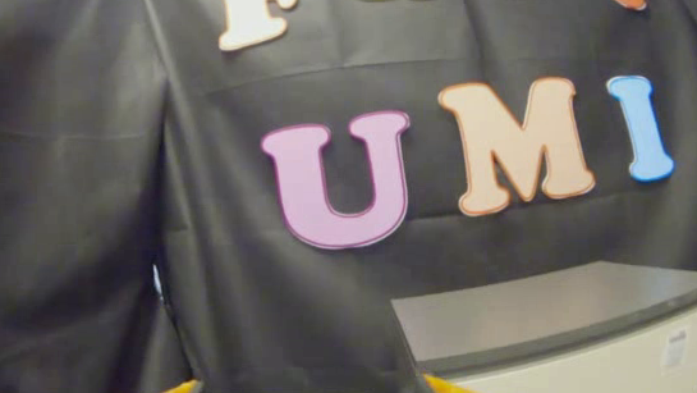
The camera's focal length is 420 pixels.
What's the depth of the spot at (620, 187) in this frame (inches)? No need to be exact. Answer: About 30 inches
Quick one: depth of the spot at (83, 284) (inches)? No need to be exact. Answer: About 22 inches
How far is the spot at (165, 329) from where the picture was taken (inches)? No need to be exact. Answer: About 28 inches
How far back from the lens is the spot at (262, 296) (inches)? No need to be exact. Answer: About 29 inches
